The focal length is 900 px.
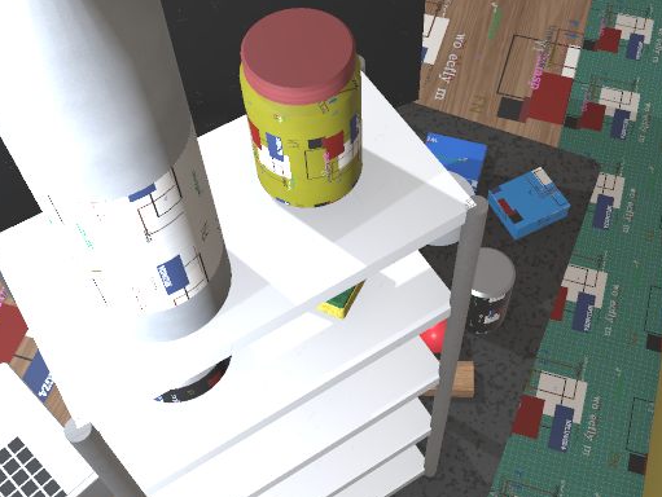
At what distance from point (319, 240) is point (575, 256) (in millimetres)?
1661

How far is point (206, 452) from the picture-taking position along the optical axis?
672mm

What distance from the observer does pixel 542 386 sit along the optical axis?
197.8 centimetres

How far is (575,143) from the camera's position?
2.32m

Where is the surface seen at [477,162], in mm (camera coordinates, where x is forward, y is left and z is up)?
(1312, -216, 127)

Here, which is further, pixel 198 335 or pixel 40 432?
pixel 40 432

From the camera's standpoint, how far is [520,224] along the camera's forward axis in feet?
4.10

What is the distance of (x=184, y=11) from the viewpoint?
36.82 inches

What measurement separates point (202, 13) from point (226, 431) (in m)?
0.47

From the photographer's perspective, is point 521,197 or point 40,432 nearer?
point 40,432

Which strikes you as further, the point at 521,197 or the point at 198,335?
the point at 521,197

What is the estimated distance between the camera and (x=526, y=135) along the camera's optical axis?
1371mm

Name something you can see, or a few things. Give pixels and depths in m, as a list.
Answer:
- box (527, 203): 1.268 m
- can (490, 291): 1.108 m
- jar (303, 106): 0.518 m

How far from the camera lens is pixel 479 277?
1.12 m

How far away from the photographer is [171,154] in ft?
1.42

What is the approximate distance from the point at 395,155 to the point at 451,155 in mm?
708

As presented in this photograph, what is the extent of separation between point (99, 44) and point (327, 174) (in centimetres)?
23.4

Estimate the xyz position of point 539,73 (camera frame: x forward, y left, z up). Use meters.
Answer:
(1.435, -0.338, 0.284)
